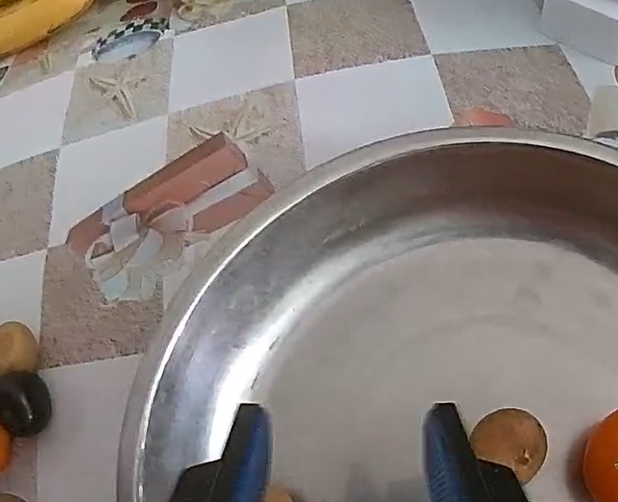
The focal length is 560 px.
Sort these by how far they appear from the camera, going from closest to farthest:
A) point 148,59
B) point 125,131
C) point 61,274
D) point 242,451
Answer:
1. point 242,451
2. point 61,274
3. point 125,131
4. point 148,59

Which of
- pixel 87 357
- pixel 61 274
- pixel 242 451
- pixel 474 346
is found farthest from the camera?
pixel 61 274

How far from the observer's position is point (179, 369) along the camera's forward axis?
0.585 feet

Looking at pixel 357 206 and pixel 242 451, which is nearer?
pixel 242 451

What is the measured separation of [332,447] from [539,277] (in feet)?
0.317

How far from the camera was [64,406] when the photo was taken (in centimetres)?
21.2

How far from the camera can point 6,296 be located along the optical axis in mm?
245

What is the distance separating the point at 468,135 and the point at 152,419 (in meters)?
0.145

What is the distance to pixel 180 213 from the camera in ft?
0.786

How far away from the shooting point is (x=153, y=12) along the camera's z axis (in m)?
0.315

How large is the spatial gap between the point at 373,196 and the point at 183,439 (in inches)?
4.22

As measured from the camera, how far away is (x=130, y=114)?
27.5cm

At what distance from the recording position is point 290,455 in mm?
183

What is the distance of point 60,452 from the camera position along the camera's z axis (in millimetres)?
203

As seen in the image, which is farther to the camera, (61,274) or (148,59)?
(148,59)

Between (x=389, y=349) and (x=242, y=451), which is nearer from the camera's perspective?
(x=242, y=451)

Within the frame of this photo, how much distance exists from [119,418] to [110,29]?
0.243m

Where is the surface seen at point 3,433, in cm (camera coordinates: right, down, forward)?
(-12.9, 7.4, 19.6)

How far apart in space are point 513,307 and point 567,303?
0.020m

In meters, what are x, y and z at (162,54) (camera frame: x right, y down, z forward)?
(-0.083, -0.111, 0.292)

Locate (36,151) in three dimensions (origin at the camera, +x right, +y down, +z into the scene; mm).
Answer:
(-154, -57, 282)

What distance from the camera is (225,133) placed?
0.254 meters

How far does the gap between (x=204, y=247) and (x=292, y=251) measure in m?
0.050
